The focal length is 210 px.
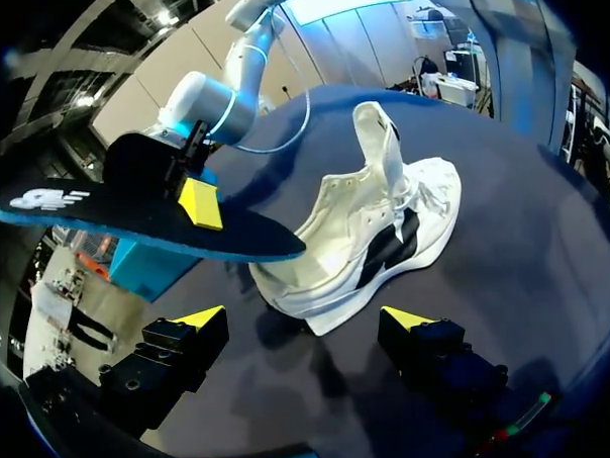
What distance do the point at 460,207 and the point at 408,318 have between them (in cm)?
24.2

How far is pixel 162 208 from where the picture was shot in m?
0.11

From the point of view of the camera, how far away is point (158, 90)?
1490mm

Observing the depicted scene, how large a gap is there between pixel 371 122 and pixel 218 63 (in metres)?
2.24

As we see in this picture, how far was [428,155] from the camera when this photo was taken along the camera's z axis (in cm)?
32.4

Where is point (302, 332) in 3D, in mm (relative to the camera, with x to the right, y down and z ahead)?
(-3, 128, 244)

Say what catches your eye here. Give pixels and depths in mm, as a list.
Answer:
- white shoe [377, 236]: 181 mm
- black insole [135, 209]: 94 mm

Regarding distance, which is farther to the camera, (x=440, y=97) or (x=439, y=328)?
(x=440, y=97)

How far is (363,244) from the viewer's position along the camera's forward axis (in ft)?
0.57

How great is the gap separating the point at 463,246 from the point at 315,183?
287 millimetres

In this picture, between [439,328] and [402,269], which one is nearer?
[439,328]

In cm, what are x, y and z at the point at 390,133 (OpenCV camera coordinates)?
(6.0, -6.7, 13.2)

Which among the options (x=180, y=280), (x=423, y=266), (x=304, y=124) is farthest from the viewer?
(x=304, y=124)

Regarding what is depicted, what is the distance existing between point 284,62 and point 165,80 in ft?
4.13

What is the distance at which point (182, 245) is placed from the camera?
0.295ft

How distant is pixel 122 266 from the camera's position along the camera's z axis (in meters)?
0.34

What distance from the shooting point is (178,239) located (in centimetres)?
9.3

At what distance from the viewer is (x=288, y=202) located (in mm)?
410
